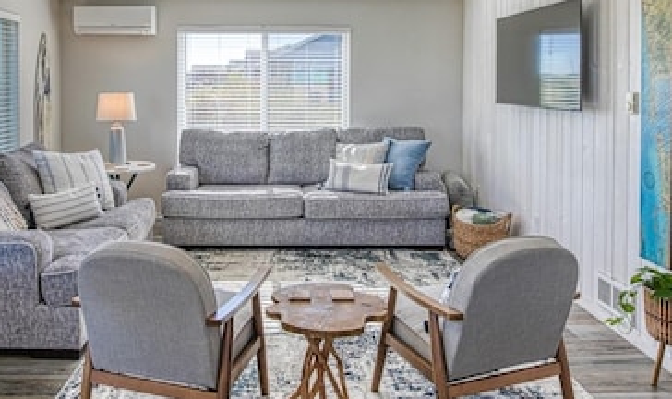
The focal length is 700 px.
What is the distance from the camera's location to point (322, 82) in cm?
693

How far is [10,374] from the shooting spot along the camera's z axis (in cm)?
323

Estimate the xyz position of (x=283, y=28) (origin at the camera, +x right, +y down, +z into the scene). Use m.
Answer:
(-0.52, -1.66, 6.73)

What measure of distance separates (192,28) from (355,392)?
14.9ft

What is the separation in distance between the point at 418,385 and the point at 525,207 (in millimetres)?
2625

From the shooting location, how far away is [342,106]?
22.9ft

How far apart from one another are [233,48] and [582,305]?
399 centimetres

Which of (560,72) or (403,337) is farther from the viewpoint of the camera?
(560,72)

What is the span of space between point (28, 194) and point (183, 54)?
2.75 meters

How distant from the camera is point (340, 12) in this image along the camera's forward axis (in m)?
6.79

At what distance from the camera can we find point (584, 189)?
443cm

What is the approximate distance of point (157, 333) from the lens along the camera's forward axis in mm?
2381

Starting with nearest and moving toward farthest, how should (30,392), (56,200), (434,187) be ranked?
(30,392)
(56,200)
(434,187)

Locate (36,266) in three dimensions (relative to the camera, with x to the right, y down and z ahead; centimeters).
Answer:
(-145, 33, 331)

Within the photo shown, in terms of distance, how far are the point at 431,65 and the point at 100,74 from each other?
323 centimetres

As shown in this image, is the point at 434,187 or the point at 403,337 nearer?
the point at 403,337

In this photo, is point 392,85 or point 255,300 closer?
point 255,300

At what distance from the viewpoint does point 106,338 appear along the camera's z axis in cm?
247

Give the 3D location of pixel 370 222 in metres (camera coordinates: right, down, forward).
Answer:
(0.27, 0.18, 5.82)

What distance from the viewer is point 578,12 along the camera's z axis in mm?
4216

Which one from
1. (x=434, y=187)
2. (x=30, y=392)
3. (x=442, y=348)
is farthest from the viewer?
(x=434, y=187)

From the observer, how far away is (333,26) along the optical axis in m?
6.79

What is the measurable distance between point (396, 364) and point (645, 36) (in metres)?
2.03
